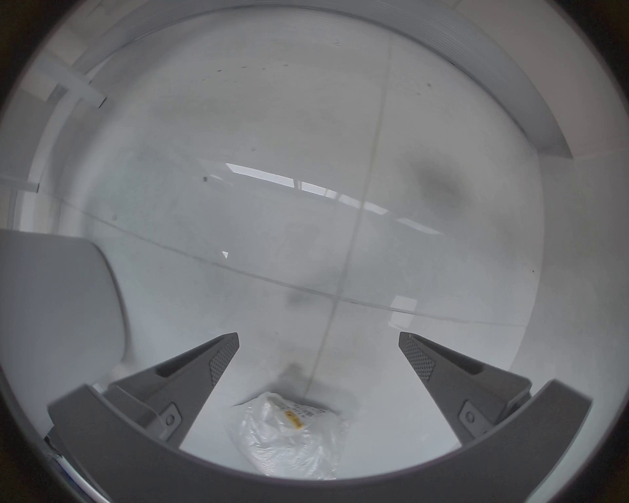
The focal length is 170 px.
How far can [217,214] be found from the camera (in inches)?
5.56

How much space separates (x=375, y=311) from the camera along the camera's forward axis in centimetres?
15.8

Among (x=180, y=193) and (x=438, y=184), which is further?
(x=438, y=184)

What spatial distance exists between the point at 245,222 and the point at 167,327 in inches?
5.81

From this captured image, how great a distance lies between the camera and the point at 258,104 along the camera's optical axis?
138 millimetres

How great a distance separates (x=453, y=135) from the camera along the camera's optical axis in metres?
0.160

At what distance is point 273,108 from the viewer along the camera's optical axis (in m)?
0.140

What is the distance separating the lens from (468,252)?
0.553 feet

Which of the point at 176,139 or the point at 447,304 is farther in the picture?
the point at 447,304

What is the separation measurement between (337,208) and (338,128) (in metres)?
0.085

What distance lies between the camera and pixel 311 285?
0.496ft

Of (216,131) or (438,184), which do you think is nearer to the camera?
(216,131)

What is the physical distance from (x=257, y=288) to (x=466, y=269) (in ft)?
0.797

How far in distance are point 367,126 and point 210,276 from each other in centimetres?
21.9

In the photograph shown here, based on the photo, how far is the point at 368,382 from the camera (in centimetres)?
16.0

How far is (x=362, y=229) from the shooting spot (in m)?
0.154

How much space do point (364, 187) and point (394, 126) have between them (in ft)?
0.291

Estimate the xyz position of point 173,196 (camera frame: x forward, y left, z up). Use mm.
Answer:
(135, 142, 56)

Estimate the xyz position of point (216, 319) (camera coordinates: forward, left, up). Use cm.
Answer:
(14.4, 9.6, -6.6)

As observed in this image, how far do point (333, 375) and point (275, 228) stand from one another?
162 millimetres

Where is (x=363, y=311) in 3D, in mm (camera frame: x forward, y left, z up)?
(157, -48, -58)
